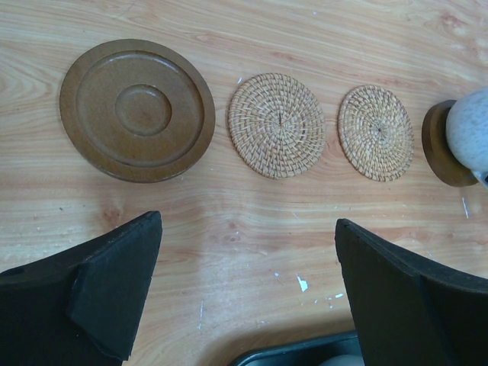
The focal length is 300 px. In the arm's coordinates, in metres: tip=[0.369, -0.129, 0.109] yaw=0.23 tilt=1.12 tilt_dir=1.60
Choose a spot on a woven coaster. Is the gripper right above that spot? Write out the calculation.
Woven coaster: at (275, 113)
Spot straight below the gripper: (201, 231)
Gap right in the picture ≈ 0.059 m
Gap up in the picture ≈ 0.107 m
Picture right, in the arm's axes = (cos(yaw), sin(yaw)) = (cos(0.23), sin(0.23)) = (0.974, 0.228)
Picture up, in the arm's axes = (-sin(yaw), cos(yaw)) = (-0.228, 0.974)
Move = gap right * picture right + gap up * picture up = 0.059 * (0.974, 0.228) + 0.107 * (-0.228, 0.974) = (0.033, 0.118) m
New position = tip + move = (0.369, -0.129) + (0.033, 0.118) = (0.402, -0.011) m
Distance to move = sqrt(0.033^2 + 0.118^2) = 0.123 m
Lined up (within 0.02 m)? 0.123 >= 0.02, so no
